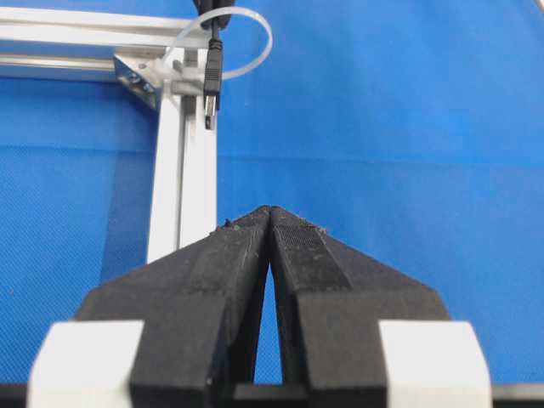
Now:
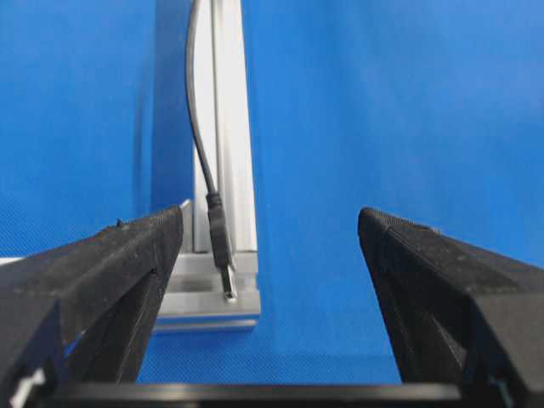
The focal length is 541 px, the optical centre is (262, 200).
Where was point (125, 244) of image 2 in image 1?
on the gripper
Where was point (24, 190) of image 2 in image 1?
out of view
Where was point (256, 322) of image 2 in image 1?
out of view
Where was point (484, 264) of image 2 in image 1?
on the gripper
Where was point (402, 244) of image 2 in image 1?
on the gripper
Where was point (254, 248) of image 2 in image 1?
out of view
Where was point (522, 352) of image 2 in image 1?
on the gripper
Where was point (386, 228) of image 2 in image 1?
on the gripper
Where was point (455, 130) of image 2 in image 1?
out of view
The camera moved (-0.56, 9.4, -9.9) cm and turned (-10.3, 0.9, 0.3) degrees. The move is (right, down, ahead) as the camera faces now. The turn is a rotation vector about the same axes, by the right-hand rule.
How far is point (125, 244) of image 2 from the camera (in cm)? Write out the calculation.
In image 1: it moves with the camera, so can't triangulate
Depth ≈ 11.3 cm
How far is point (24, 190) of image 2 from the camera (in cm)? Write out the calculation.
In image 1: out of view, so can't triangulate
Depth ≈ 28.8 cm
